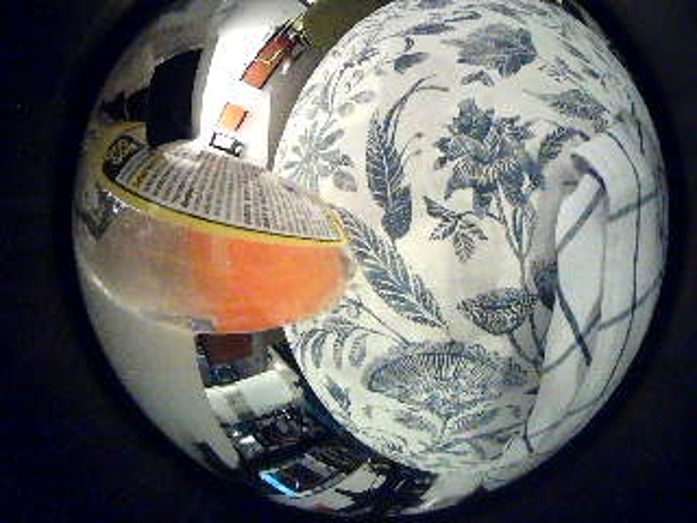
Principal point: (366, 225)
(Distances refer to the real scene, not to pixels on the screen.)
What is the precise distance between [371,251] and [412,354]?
83mm

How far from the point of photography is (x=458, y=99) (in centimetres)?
9.9

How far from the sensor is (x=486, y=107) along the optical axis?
8.8 cm

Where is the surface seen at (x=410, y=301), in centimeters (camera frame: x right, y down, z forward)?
(2.7, 5.7, 10.2)

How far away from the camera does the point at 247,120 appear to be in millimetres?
3384

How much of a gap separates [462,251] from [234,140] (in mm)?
4967

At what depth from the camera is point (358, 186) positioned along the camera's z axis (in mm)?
137

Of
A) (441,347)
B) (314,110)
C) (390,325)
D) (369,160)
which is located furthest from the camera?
(314,110)

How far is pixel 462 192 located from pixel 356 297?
110 millimetres

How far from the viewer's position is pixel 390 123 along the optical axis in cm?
12.7

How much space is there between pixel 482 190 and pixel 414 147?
5.7cm

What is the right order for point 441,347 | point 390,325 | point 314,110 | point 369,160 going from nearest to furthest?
point 441,347
point 390,325
point 369,160
point 314,110

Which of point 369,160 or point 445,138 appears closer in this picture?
point 445,138

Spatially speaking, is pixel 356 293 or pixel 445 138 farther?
pixel 356 293

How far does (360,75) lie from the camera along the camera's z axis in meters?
0.155

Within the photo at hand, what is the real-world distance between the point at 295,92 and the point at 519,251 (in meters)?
3.103

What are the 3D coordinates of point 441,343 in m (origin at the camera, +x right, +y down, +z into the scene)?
(0.046, 0.083, 0.086)

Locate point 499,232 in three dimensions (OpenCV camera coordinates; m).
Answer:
(0.075, 0.008, 0.080)

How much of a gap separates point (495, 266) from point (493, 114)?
10.3 centimetres

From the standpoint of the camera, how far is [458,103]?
0.325ft

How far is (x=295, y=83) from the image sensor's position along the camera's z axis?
2.148 metres

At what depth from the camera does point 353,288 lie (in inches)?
4.97

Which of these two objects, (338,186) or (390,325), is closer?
(390,325)
